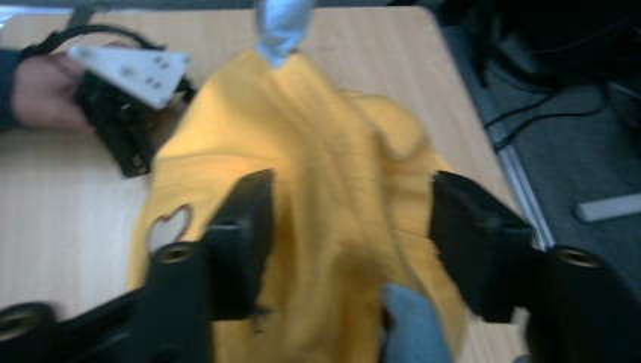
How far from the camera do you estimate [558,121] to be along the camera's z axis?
55.04 inches

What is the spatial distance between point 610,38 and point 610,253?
0.756 meters

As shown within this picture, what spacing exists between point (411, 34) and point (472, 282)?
0.529 meters

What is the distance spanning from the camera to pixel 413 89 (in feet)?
1.582

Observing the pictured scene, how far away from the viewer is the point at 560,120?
1402mm

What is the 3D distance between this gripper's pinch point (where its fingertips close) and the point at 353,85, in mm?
380

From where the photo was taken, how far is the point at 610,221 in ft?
4.122

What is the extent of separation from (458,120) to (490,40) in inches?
42.64

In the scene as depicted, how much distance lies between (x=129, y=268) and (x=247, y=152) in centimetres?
27.5

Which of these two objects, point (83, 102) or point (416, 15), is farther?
point (416, 15)

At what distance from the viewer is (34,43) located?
39.8 cm

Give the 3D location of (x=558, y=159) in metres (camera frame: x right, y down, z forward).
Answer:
(0.965, -0.087, 1.319)

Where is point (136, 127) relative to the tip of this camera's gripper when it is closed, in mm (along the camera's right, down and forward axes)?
(-181, -57, 194)

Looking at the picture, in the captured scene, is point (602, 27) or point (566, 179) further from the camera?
point (566, 179)

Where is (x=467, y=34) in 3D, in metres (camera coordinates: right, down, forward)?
(0.666, -0.662, 1.470)

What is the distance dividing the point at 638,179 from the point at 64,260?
189.8 centimetres

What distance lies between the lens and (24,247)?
31.5cm

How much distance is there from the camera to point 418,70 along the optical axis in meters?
0.498

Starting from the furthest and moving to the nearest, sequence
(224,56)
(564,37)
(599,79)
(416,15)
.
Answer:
(599,79) → (564,37) → (416,15) → (224,56)

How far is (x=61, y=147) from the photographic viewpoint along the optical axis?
355 mm

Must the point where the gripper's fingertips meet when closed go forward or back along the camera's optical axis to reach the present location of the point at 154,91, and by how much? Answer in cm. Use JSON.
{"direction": "forward", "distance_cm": 15.3}

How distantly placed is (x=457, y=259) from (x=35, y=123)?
0.369 meters

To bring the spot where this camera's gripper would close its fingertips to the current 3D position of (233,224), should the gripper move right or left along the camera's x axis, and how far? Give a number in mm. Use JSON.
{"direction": "left", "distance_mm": 27}

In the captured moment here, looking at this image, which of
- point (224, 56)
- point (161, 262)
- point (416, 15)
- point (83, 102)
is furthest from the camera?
point (416, 15)

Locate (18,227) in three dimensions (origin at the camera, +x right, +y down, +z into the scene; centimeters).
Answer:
(-29.5, 4.6, 32.0)

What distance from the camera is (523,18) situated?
1165mm
